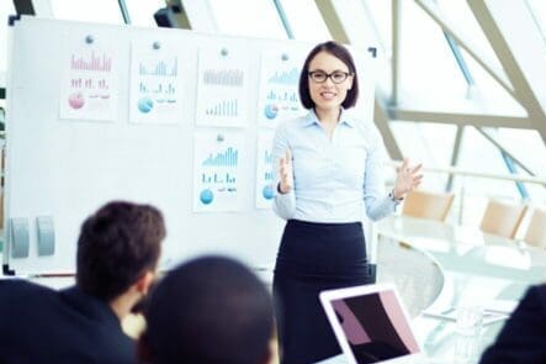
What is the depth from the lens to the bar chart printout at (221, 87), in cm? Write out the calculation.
Edges: (223, 47), (220, 127)
Real size parallel to the image plane ~ 36.8 cm
Size in the image = sqrt((223 - 220)**2 + (127 - 47)**2) = 80 px
Focal length ~ 810 px
Depth = focal length * real size / size in the image = 810 * 36.8 / 80 = 372.6 cm
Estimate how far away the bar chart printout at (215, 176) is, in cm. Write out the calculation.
Edges: (219, 131), (218, 211)
Real size parallel to the image plane ~ 37.1 cm
Size in the image = sqrt((219 - 218)**2 + (211 - 131)**2) = 80 px
Depth = focal length * real size / size in the image = 810 * 37.1 / 80 = 375.6 cm
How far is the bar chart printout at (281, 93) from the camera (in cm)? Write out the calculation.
Edges: (274, 48), (272, 128)
Real size parallel to the image plane ~ 38.1 cm
Size in the image = sqrt((274 - 272)**2 + (128 - 48)**2) = 80 px
Depth = focal length * real size / size in the image = 810 * 38.1 / 80 = 385.8 cm
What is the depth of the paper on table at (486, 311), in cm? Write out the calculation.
Edges: (423, 315), (516, 303)
Real size parallel to the image plane ~ 36.2 cm
Size in the image = sqrt((516 - 423)**2 + (315 - 303)**2) = 94 px
Depth = focal length * real size / size in the image = 810 * 36.2 / 94 = 311.9 cm
